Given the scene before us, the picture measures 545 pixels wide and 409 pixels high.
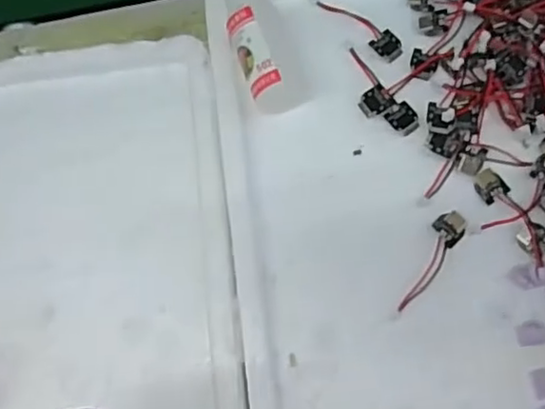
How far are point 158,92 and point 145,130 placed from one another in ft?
0.059

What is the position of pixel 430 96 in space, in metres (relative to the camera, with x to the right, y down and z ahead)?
(0.070, -0.048, 0.286)

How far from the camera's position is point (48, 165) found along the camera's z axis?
0.300 metres

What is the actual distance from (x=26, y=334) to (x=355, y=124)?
0.162 meters

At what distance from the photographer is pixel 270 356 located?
0.863 feet

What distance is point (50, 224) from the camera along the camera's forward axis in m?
0.294

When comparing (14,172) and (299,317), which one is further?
(14,172)

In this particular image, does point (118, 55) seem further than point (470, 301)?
Yes

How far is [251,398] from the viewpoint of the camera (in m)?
0.259

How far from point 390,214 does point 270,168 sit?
55mm

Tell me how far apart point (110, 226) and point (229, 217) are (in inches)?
2.06

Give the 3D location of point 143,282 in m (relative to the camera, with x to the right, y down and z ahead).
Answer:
(-0.053, 0.032, 0.281)

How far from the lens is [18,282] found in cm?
28.9

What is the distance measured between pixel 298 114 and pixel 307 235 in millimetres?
55

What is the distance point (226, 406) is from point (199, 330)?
31 mm

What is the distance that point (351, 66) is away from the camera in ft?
0.971

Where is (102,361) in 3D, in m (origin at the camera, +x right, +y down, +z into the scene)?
(-0.067, 0.062, 0.275)

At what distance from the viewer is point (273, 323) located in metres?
0.271

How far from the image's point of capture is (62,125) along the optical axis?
0.303 m

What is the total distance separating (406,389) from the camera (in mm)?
260
